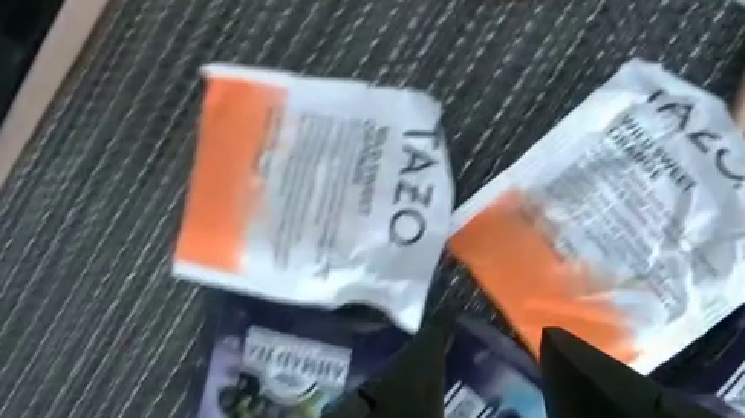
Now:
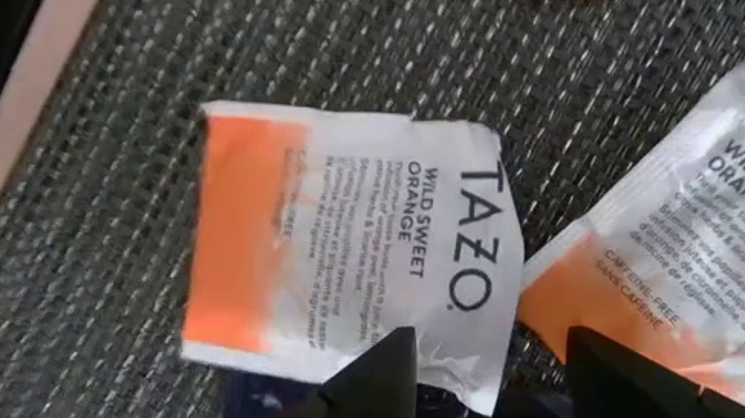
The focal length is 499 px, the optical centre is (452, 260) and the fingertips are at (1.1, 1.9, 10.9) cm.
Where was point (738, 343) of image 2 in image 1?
[625, 278]
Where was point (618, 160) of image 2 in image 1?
[540, 128]
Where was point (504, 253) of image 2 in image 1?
[436, 198]
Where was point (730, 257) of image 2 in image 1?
[622, 209]
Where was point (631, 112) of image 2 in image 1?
[552, 90]
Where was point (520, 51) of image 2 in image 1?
[466, 35]
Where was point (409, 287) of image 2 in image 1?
[357, 223]
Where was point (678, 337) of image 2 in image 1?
[578, 271]
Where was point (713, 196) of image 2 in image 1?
[611, 159]
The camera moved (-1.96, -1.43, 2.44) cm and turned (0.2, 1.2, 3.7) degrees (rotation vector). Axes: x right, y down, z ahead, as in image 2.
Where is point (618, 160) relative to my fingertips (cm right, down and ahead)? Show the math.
Same point in image 1: (540, 128)
Lens distortion: small
Without the rotation = (540, 128) rotated by (-0.2, -1.2, -3.7) degrees = (521, 125)
Parallax in x = 521 − 618 = -97 px
Pixels from centre = 521 − 452 = 69 px
Depth = (focal length × move right − pixels from centre × move ahead) ÷ parallax = (499 × (-1.96) − 69 × 2.44) ÷ (-97) = (-978.04 − 168.36) ÷ (-97) = -1146.4 ÷ (-97) = 11.8 cm
Right of the camera = (x − centre x) × depth ÷ focal length = (618 − 452) × 11.8 ÷ 499 = 3.9 cm
Down from the camera = (y − centre y) × depth ÷ focal length = (160 − 260) × 11.8 ÷ 499 = -2.4 cm
From the fingertips = (right, down, depth) − fingertips = (3.9, -2.4, 11.8) − (1.1, 1.9, 10.9) = (2.8, -4.3, 0.9) cm
Between the fingers? no
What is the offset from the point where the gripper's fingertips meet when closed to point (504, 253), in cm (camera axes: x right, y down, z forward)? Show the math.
Same point in image 1: (436, 198)
Lens distortion: small
Without the rotation = (436, 198) rotated by (-0.2, -1.2, -3.7) degrees = (422, 201)
Parallax in x = 422 − 504 = -82 px
Pixels from centre = 422 − 452 = -30 px
Depth = (focal length × move right − pixels from centre × move ahead) ÷ parallax = (499 × (-1.96) − (-30) × 2.44) ÷ (-82) = (-978.04 − (-73.2)) ÷ (-82) = -904.84 ÷ (-82) = 11.0 cm
Right of the camera = (x − centre x) × depth ÷ focal length = (504 − 452) × 11.0 ÷ 499 = 1.1 cm
Down from the camera = (y − centre y) × depth ÷ focal length = (253 − 260) × 11.0 ÷ 499 = -0.2 cm
From the fingertips = (right, down, depth) − fingertips = (1.1, -0.2, 11.0) − (1.1, 1.9, 10.9) = (0.0, -2.1, 0.1) cm
Between the fingers? no
